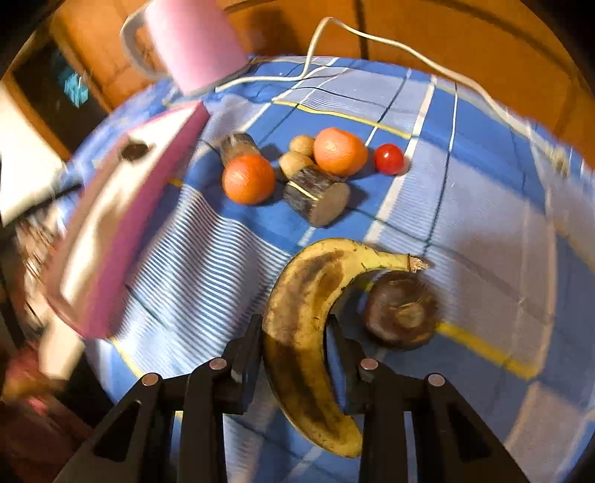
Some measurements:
Please compare the red tomato seen at (388, 159) and the dark round fruit seen at (402, 310) and say which is nearer to the camera.
dark round fruit

Please compare pixel (247, 180) and the brown-spotted banana seen at (309, 297) and say which is nearer to the camera.
brown-spotted banana seen at (309, 297)

Please compare pixel (221, 318) and pixel (284, 227) and say which is nearer to the camera.
pixel (221, 318)

Please compare pixel (115, 132) and pixel (415, 263) and say which is nearer to the camera.
pixel (415, 263)

